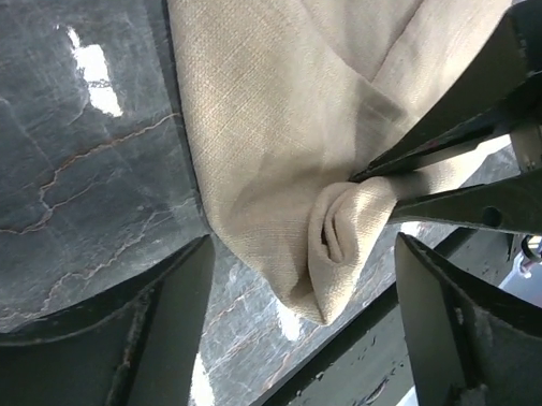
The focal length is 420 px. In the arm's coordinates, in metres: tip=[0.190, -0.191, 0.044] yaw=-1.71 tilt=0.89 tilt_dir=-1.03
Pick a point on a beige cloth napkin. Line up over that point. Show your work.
Beige cloth napkin: at (319, 42)
Spot straight below the gripper: (260, 222)
Offset right in the image ≈ 0.041 m
Offset up in the image ≈ 0.065 m
Image right, in the arm's axes = (cos(yaw), sin(yaw)) = (cos(-1.71), sin(-1.71)) = (-0.139, -0.990)
Image up, in the arm's axes = (-sin(yaw), cos(yaw)) = (0.990, -0.139)
Move = offset right × image right + offset up × image up = 0.041 × (-0.139, -0.990) + 0.065 × (0.990, -0.139) = (0.059, -0.050) m
New position = tip + move = (0.190, -0.191) + (0.059, -0.050) = (0.249, -0.241) m
Length of the move = √(0.059² + (-0.050)²) = 0.077 m
Lined up already (within 0.02 m)? 0.077 ≥ 0.02, so no
